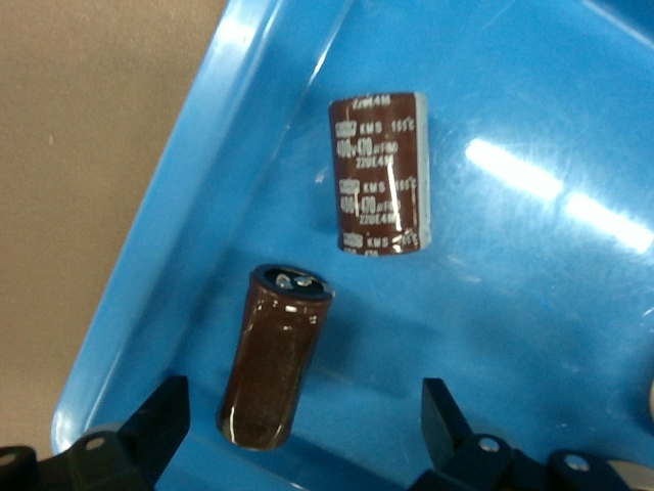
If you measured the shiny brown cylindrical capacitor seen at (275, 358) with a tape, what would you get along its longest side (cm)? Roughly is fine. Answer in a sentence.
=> The true length of the shiny brown cylindrical capacitor seen at (275, 358), not its pixel size, is 6 centimeters.
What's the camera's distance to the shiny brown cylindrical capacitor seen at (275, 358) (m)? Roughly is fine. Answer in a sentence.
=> The shiny brown cylindrical capacitor seen at (275, 358) has a depth from the camera of 0.13 meters.
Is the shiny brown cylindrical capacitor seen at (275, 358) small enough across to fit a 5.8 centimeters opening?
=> yep
